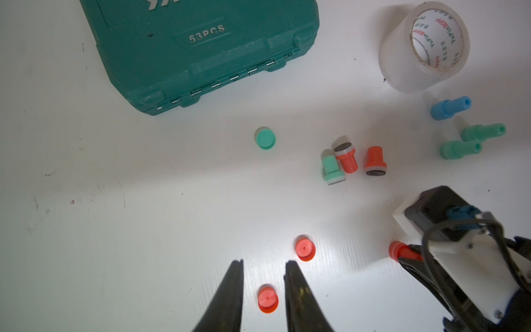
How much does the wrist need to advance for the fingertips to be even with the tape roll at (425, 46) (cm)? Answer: 26.6 cm
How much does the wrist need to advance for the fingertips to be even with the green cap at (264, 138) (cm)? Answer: 17.6 cm
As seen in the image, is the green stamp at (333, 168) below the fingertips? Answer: no
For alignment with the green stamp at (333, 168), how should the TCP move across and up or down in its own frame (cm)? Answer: 9.1 cm right; 2.5 cm down
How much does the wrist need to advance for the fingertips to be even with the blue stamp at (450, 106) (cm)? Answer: 20.6 cm
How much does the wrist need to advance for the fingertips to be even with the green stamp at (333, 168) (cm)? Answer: 15.5 cm
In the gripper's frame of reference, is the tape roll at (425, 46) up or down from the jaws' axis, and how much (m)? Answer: 0.113 m up
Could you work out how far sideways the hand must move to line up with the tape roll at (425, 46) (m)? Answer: 0.246 m right
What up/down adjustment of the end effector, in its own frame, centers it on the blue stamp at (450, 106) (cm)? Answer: 4.0 cm up
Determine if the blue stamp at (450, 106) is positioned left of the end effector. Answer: no
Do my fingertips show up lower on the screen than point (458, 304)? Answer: no
